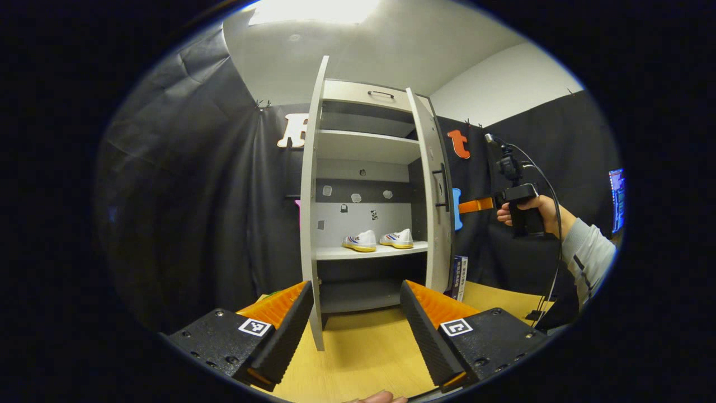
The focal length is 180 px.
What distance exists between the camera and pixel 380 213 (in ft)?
2.677

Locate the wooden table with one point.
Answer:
[363,358]

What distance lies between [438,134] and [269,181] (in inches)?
34.78

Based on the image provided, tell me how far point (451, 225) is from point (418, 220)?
9.48 inches

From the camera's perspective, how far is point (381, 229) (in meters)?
0.808

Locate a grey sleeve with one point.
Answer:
(587, 254)

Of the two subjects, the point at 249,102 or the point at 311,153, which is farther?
the point at 249,102

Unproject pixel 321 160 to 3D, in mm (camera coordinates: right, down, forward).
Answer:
(-163, -217, 777)

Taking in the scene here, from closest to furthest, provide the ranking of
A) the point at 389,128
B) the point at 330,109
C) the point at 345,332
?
the point at 345,332 → the point at 330,109 → the point at 389,128

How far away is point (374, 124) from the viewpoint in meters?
0.745

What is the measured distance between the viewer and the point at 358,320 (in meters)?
0.507

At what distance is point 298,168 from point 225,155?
0.420 m

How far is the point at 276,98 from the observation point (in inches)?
42.20

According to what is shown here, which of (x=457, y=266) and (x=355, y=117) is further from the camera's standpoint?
(x=355, y=117)

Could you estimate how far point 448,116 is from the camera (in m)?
1.556

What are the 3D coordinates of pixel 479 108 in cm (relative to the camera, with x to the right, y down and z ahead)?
(112.5, -98.7, 113.1)

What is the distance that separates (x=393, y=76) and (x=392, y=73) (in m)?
0.055

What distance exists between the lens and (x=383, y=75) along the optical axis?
4.772ft

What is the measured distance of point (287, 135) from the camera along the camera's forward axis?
96.5cm
